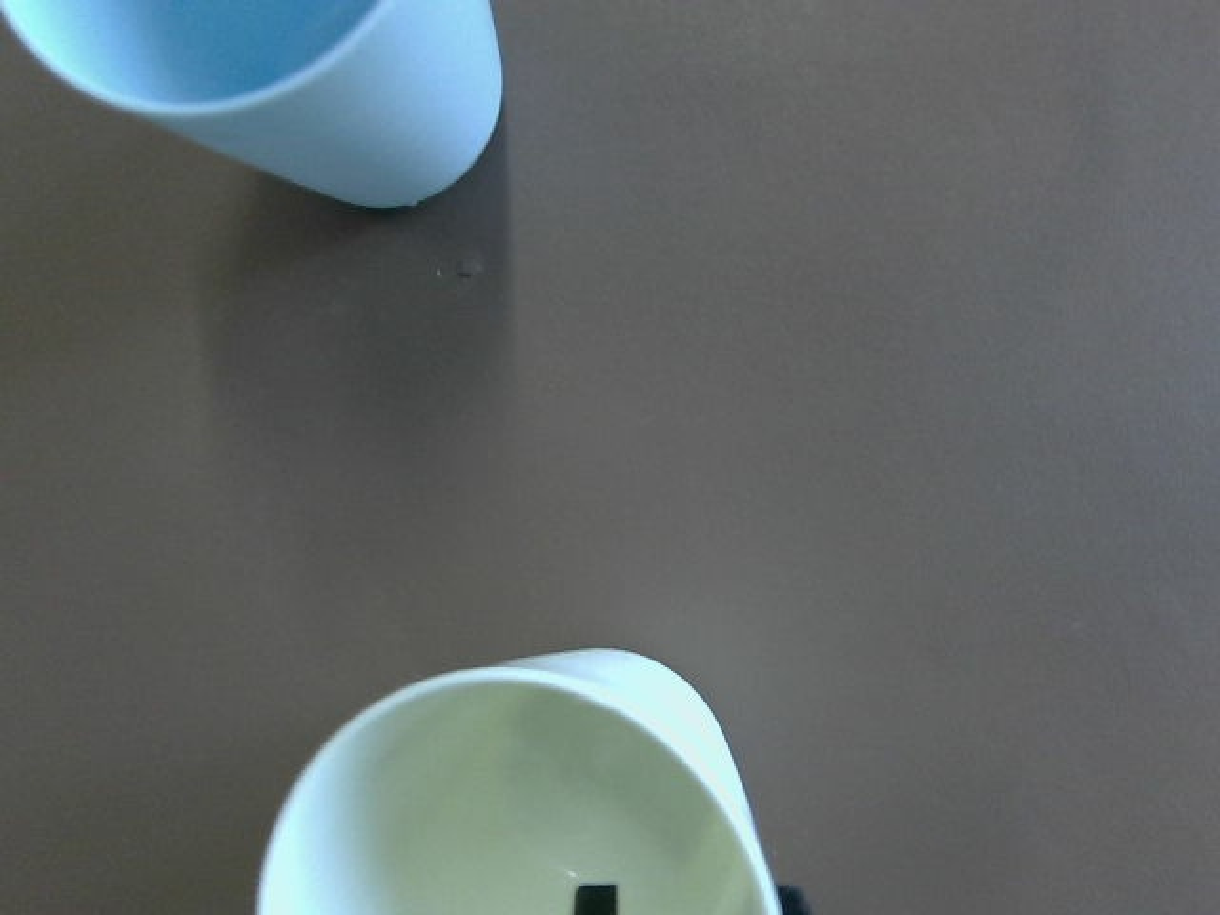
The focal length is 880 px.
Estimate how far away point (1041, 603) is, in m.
0.197
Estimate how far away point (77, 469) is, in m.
0.222
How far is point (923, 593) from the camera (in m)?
0.200
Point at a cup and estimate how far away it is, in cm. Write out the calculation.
Location: (530, 786)
Edge pixels: (298, 782), (740, 782)
Size in pixels = 740 − 298 = 442 px
Real size ≈ 9.5 cm
Distance = focal length × real size ÷ size in pixels = 880 × 9.5 ÷ 442 = 18.9 cm
